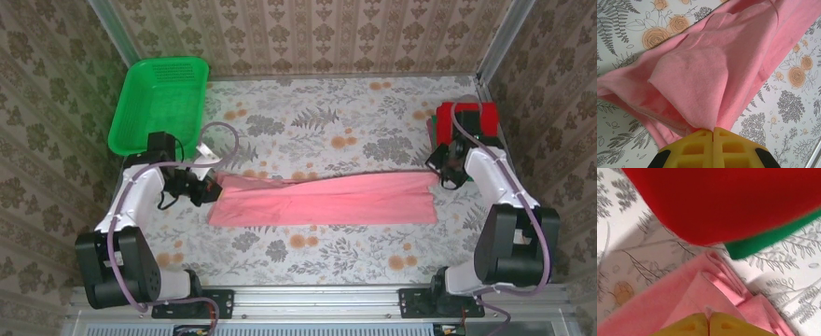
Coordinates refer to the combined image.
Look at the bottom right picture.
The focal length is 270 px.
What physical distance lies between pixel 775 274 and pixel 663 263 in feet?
0.25

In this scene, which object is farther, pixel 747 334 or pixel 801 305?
pixel 801 305

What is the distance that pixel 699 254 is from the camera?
18.0 centimetres

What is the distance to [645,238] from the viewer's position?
0.19 meters

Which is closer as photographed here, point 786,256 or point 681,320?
point 681,320

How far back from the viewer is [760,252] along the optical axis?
0.563 feet

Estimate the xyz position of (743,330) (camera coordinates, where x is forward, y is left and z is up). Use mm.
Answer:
(79, -10, -22)

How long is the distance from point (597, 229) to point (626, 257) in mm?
30

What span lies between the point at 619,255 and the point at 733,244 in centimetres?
10.6

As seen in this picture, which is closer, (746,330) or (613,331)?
(746,330)

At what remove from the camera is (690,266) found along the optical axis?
181mm

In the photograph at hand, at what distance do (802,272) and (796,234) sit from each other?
0.03 meters

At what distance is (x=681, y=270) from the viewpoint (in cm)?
18.4

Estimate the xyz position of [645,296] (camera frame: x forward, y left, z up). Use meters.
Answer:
(0.196, 0.046, -0.032)

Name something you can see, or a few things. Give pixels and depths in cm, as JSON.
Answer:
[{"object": "green t-shirt", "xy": [757, 244], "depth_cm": 12.3}]

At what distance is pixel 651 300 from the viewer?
195mm

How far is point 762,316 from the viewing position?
0.17 meters

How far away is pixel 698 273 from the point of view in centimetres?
17.7
